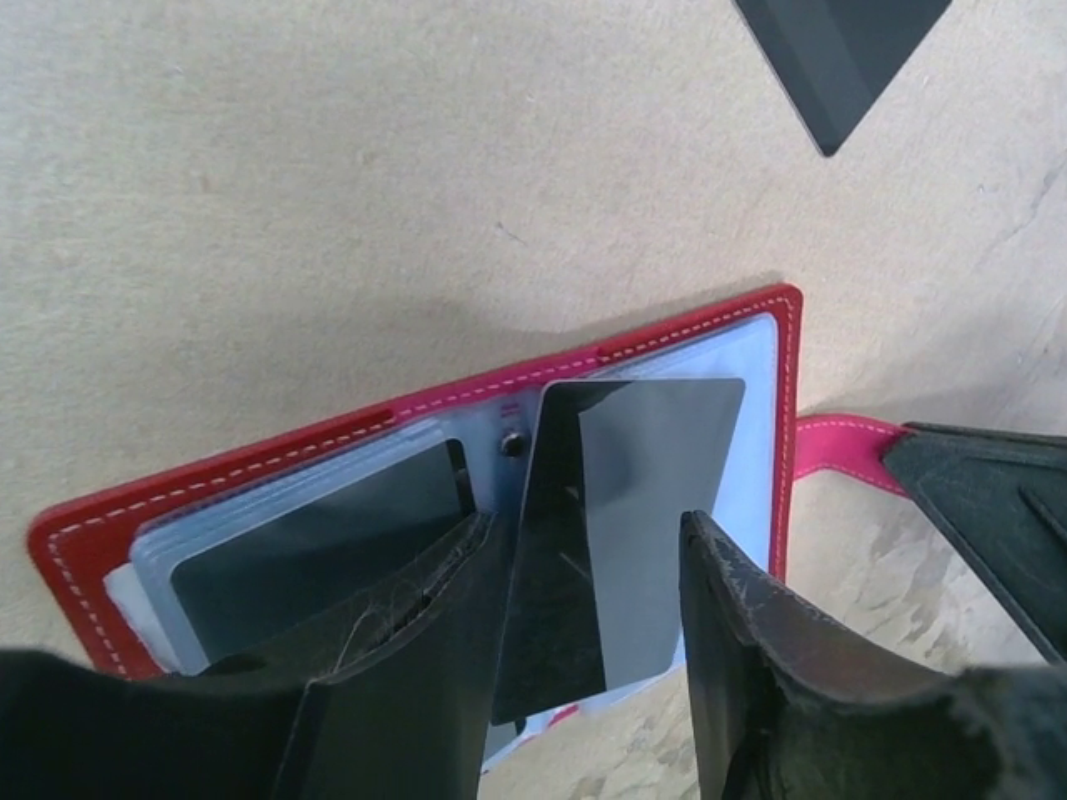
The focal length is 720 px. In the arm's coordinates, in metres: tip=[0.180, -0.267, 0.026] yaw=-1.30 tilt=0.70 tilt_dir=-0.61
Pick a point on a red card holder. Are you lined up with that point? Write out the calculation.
Red card holder: pixel (85, 529)
Going straight down, the gripper lands at: (571, 508)
Error right in the image ≈ -0.082 m
Error up in the image ≈ 0.019 m (measured in the arm's xy plane; from this camera angle, the point appears below the landing spot)
Image right, in the arm's axes = (cos(yaw), sin(yaw)) = (cos(-1.30), sin(-1.30)) = (0.267, -0.964)
Image up, in the arm's axes = (-sin(yaw), cos(yaw)) = (0.964, 0.267)
Move = error right × image right + error up × image up = -0.082 × (0.267, -0.964) + 0.019 × (0.964, 0.267) = (-0.004, 0.084) m
New position = tip + move = (0.180, -0.267) + (-0.004, 0.084) = (0.176, -0.183) m
Distance to move = √((-0.004)² + 0.084²) = 0.084 m
Lined up (within 0.02 m)? 0.084 ≥ 0.02, so no
